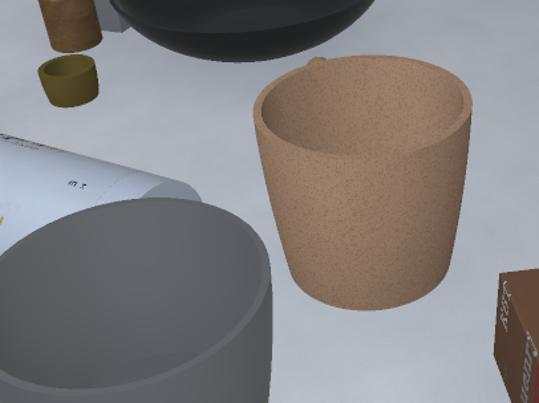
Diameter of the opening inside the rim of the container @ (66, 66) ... 2.6 centimeters
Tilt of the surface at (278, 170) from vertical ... 3 deg
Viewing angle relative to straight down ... 56 deg
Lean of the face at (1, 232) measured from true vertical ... 27 deg
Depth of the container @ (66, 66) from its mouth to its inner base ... 1.4 centimeters
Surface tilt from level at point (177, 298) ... 81 deg
